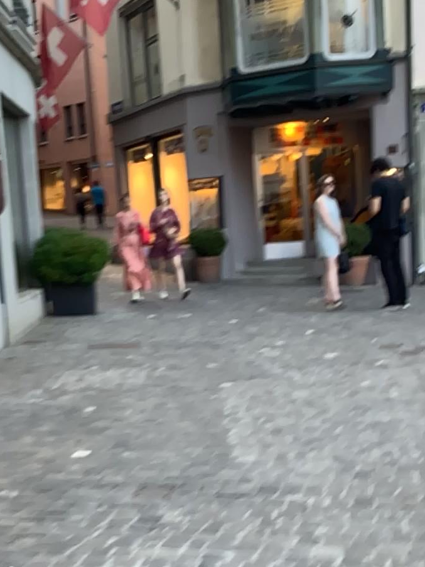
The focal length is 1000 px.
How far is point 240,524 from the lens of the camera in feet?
13.4

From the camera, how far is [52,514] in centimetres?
425

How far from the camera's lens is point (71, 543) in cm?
390

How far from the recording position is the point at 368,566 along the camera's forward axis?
11.7 feet
